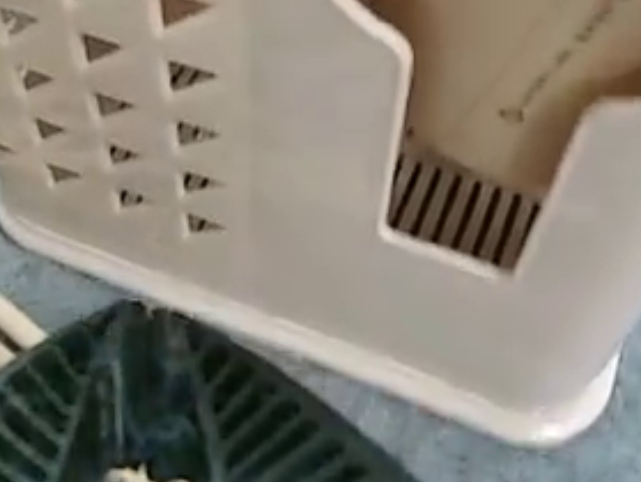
Prompt: What's the z-distance of the surface at [387, 79] from the camera?
Response: 14.0 cm

Prompt: Length of the straight line joining the surface at [387, 79] and the surface at [205, 136]?
Response: 4.2 cm

Prompt: what is distance of the surface at [458, 113] to the camera
Response: 15.2 cm

Prompt: Between the surface at [205, 136] and the surface at [575, 173], which is nearer the lens?
Response: the surface at [575, 173]

Prompt: Camera-to-surface at [182, 157] range?
Response: 17.9 cm

Prompt: Please tell me whether the surface at [621, 40] or the surface at [288, 131] is farther from the camera.
Response: the surface at [288, 131]

